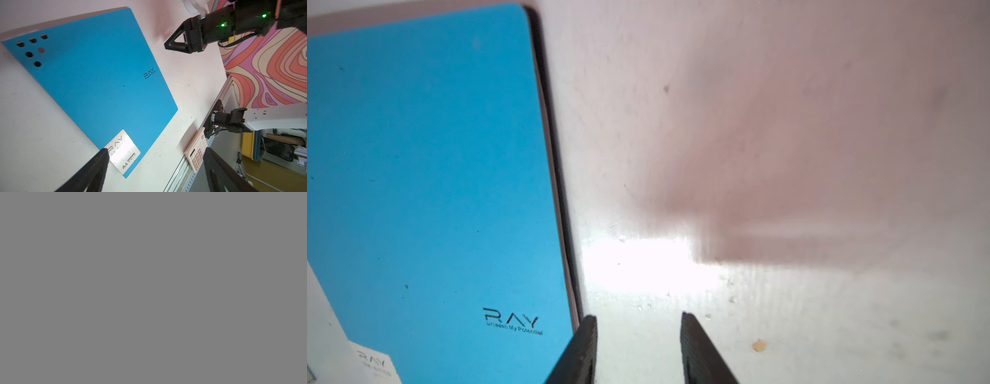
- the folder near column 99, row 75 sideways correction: 11.1 cm left
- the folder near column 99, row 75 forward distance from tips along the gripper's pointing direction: 15.7 cm
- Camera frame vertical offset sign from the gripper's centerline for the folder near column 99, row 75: up
